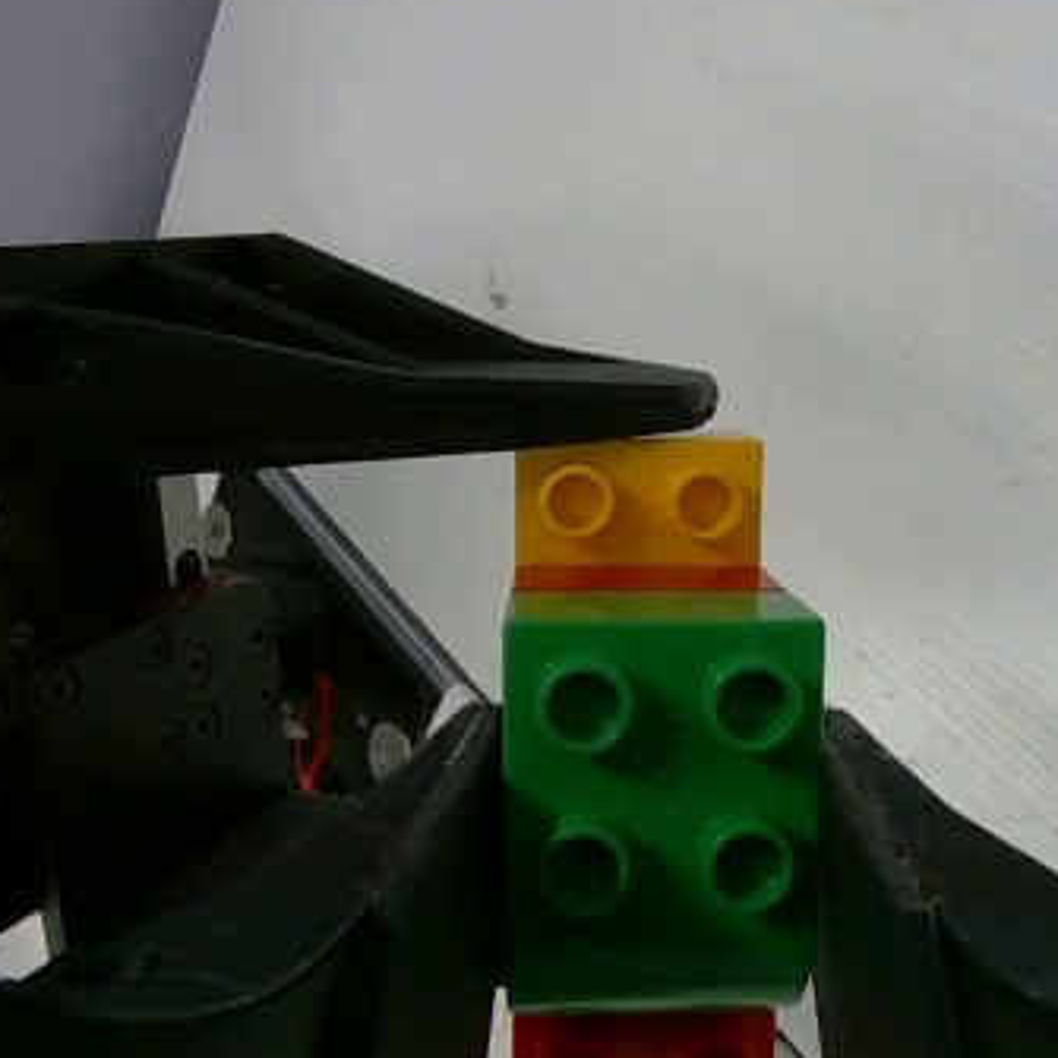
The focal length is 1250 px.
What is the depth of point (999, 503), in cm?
35.2
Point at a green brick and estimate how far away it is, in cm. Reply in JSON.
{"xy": [661, 712], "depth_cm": 12.6}
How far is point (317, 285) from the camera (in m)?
0.182
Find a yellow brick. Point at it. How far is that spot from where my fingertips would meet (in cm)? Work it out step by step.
Where the fingertips would meet: pixel (655, 731), depth ~ 14.9 cm
Yellow brick: pixel (671, 500), depth ~ 15.3 cm
Ahead = object depth - fingertip depth = 15.3 - 14.9 = 0.4 cm
Right of the fingertips ~ 0.2 cm
Down from the fingertips ~ -2.8 cm
Distance = sqrt(ahead**2 + right**2 + down**2) = sqrt(0.4**2 + 0.2**2 + (-2.8)**2) = 2.8 cm
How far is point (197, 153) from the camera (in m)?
0.660
